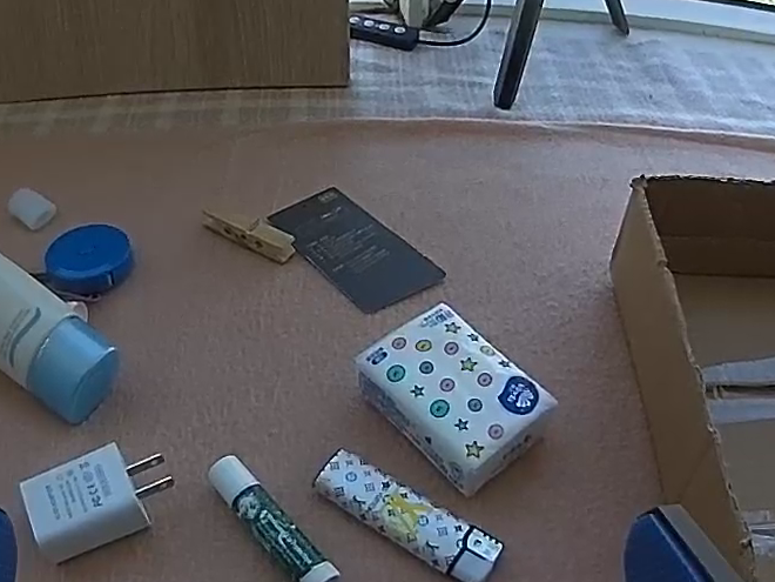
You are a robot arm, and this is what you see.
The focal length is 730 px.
- To get to the dark card, what vertical direction in the photo does the white charger plug need to move in?
- Up
- Please state how far the small white cap near (33, 208) has to travel left/right, up/down and forward/back, in directions relative to the camera, to get to the patterned lighter near (409, 520). A rough figure will do.
- Right by 214 mm, then down by 144 mm, then back by 148 mm
- The patterned lighter is fixed in place; which horizontal direction should the blue round tin near (92, 261) be shifted to reach it?
- Right
- To place the sunscreen tube at the green lip balm, which direction across the image would it travel, left or right?
- Right
- In image coordinates, must the wooden clothespin move up or down to reach the patterned lighter?
- Down
